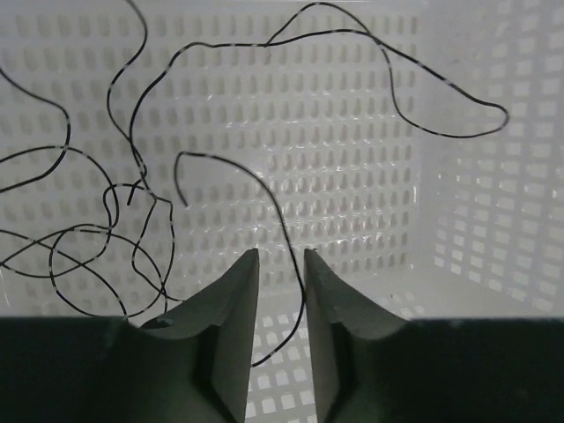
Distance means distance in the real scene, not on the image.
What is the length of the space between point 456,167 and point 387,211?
0.171 ft

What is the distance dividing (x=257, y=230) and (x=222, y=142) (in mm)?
60

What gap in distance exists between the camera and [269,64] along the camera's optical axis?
0.656 feet

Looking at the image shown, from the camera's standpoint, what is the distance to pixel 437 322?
3.2cm

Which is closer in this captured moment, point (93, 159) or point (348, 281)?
point (93, 159)

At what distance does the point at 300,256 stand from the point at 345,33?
14.3 centimetres

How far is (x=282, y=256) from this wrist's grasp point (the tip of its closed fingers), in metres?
0.087

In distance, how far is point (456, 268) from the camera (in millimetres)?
232

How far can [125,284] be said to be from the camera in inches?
8.54

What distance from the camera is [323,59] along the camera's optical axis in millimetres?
205

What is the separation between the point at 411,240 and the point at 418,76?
11.3 cm

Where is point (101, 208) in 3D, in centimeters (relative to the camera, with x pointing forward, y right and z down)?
(20.2, -10.7, -0.5)

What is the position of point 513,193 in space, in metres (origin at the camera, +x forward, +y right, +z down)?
(0.191, 0.128, -0.013)

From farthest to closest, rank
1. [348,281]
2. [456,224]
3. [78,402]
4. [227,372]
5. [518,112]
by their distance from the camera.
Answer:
1. [348,281]
2. [456,224]
3. [518,112]
4. [227,372]
5. [78,402]

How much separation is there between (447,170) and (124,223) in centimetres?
20.8

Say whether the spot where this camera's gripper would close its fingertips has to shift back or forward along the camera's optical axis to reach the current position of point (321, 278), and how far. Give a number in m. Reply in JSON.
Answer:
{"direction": "back", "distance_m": 0.045}

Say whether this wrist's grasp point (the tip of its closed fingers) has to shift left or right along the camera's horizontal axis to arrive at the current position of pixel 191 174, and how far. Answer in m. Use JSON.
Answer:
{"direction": "left", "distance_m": 0.054}

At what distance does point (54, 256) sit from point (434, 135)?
25.1 cm

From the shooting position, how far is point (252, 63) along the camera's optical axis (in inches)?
7.78

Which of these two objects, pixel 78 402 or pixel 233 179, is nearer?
pixel 78 402

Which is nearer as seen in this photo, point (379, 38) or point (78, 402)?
point (78, 402)

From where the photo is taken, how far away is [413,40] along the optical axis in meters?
0.213

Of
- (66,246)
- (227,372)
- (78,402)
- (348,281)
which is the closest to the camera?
(78,402)

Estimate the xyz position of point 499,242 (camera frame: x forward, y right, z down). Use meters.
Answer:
(0.202, 0.127, 0.015)

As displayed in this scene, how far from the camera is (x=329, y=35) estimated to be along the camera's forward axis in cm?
20.2

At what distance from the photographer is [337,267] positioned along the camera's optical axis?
9.76 inches

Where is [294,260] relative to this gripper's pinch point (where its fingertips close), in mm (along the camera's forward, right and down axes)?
(89, 9, 13)
